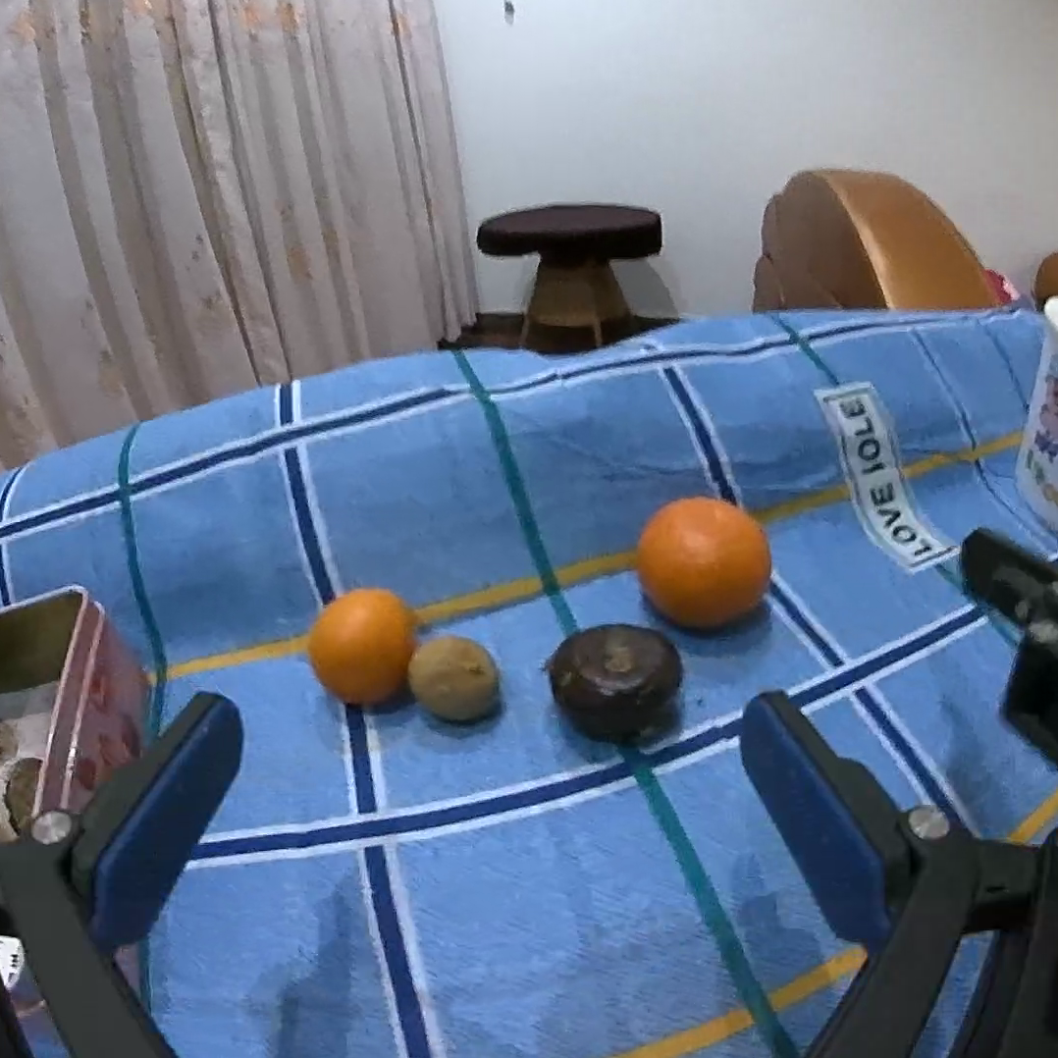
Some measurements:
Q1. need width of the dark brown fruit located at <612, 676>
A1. Roughly 37 millimetres.

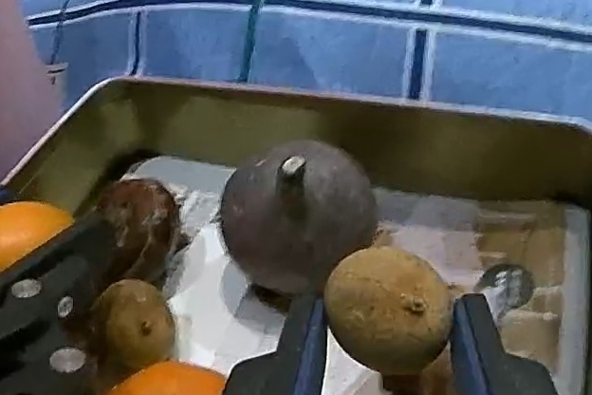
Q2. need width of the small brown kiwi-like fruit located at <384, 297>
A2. Roughly 26 millimetres.

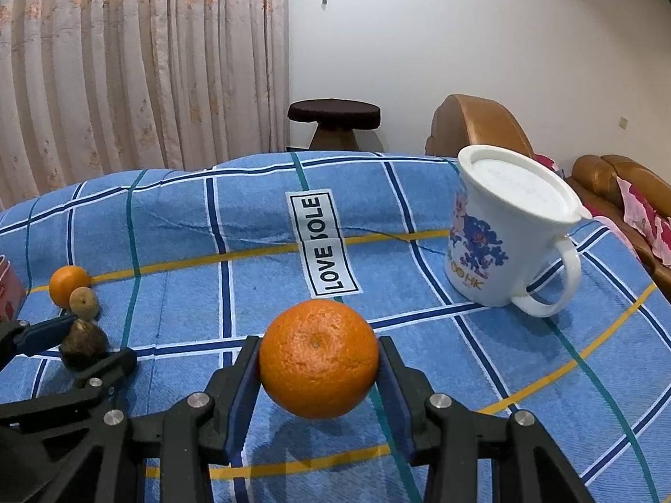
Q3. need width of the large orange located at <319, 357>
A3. Roughly 44 millimetres.

